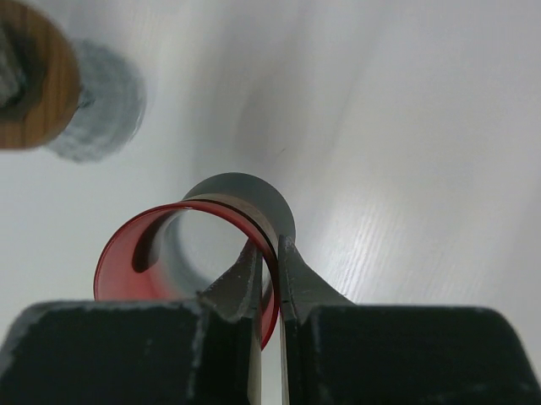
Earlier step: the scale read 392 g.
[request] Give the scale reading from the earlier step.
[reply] 392 g
[request] How much is the distance from the wooden collar at (40, 82) to pixel (94, 116)? Round it. Say it as you would aloud.
[reply] five centimetres
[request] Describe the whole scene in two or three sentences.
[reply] Two black gripper fingers reach in from the bottom of the view and meet at the rim of a hollow round object with a red rim and a grey-green outer part. At the top left, partly cut off, is a round brown wooden piece with a dark centre, next to a round, greyish, see-through-looking shape. The rest of the view is a plain, pale, slightly shiny surface.
[request] Can you estimate how far pixel (196, 33) is from pixel (45, 230)? Round it. Say it as you would aloud.
[reply] twenty-five centimetres
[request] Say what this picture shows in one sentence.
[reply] A black two-fingered gripper is at the rim of a hollow, round red and grey-green object above a pale surface.
[request] Which is the far one, the wooden collar at (40, 82) or pixel (45, 230)?
[reply] pixel (45, 230)
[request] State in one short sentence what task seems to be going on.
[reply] The gripper seems to be grasping or moving a hollow round object by its rim.
[request] Depth to pixel (478, 164), please. Round it. Say it as you would aloud.
[reply] twenty-nine centimetres
